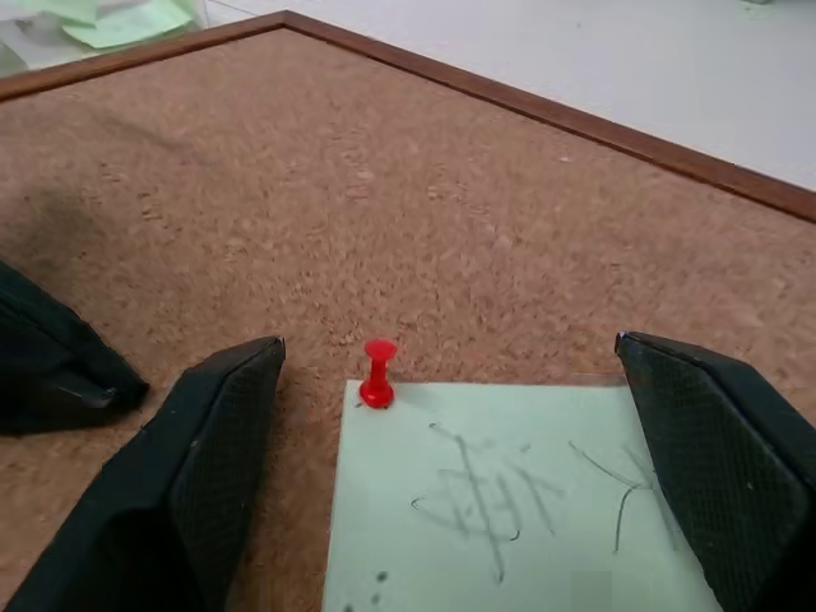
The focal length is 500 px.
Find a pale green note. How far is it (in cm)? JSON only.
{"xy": [480, 494], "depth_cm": 9.2}
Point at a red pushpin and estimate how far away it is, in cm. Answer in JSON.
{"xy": [375, 389], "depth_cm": 10.3}
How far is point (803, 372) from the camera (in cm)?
11.6
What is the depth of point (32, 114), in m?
0.191
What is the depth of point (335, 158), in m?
0.176
